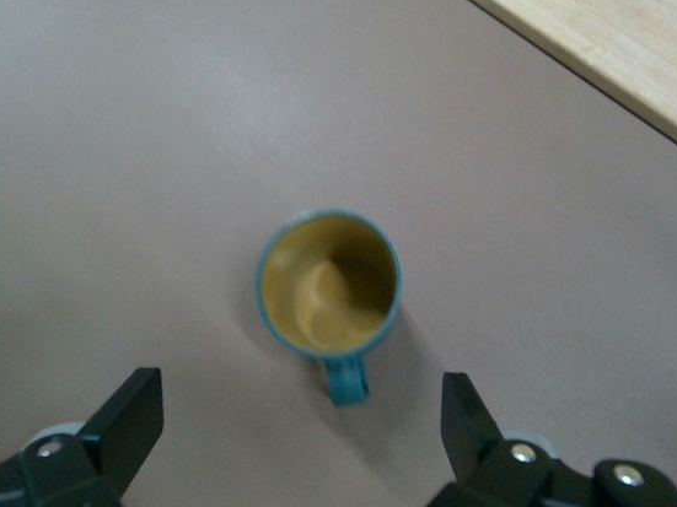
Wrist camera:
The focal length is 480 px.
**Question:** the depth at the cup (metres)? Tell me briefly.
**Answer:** Looks like 0.358 meters.

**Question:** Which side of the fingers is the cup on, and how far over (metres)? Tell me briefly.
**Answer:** 0.006 meters right, approximately.

